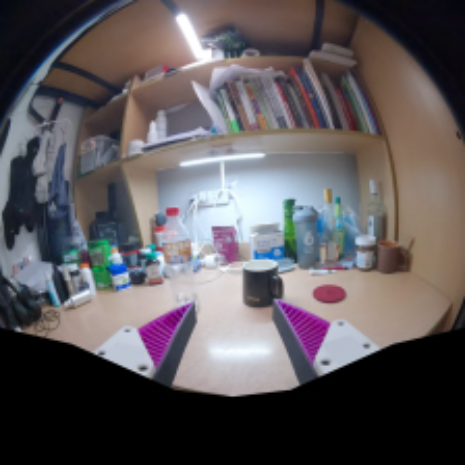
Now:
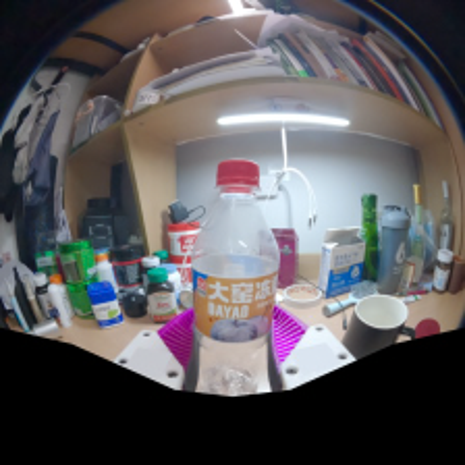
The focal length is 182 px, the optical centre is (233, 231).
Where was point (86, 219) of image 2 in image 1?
[97, 226]
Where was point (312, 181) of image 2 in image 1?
[253, 191]
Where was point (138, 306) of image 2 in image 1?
[139, 277]
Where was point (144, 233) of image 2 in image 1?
[140, 234]
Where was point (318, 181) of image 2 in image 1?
[258, 190]
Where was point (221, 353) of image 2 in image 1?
[174, 265]
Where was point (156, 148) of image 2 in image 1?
[143, 176]
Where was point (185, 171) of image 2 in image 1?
[164, 188]
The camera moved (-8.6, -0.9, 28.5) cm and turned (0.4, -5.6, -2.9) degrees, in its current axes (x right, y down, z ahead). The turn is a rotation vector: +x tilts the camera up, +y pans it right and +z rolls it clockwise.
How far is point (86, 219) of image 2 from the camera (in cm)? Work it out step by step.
Same point in image 1: (97, 226)
Lens distortion: too large to triangulate
Estimated depth ≈ 42.4 cm
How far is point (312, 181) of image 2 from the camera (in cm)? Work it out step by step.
Same point in image 1: (253, 191)
Lens distortion: too large to triangulate
Estimated depth ≈ 59.4 cm
